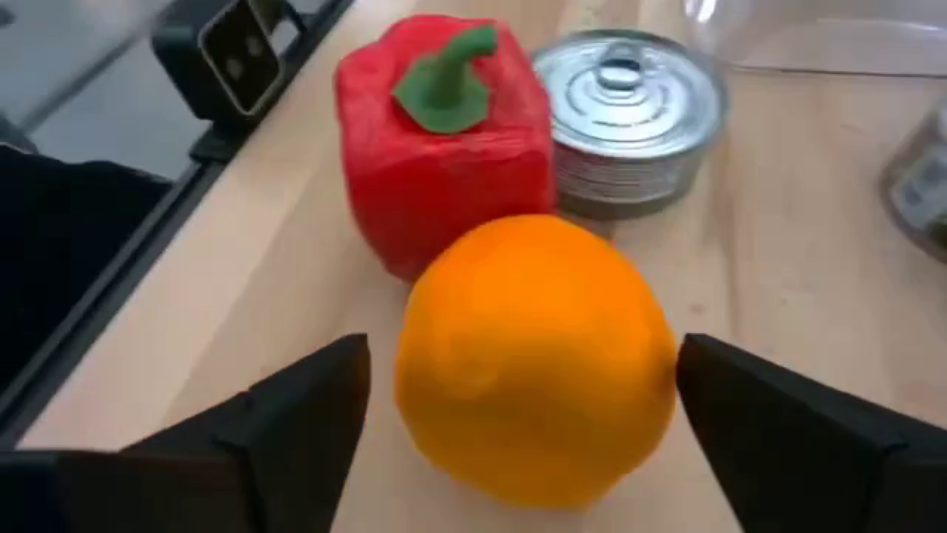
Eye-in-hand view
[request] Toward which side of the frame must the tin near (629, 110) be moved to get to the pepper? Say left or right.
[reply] Left
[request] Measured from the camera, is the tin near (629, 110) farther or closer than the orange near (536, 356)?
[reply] Farther
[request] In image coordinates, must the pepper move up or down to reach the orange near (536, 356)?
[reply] Down
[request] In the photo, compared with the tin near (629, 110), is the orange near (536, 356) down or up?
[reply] Down
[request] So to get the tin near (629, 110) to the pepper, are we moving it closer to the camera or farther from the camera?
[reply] Closer
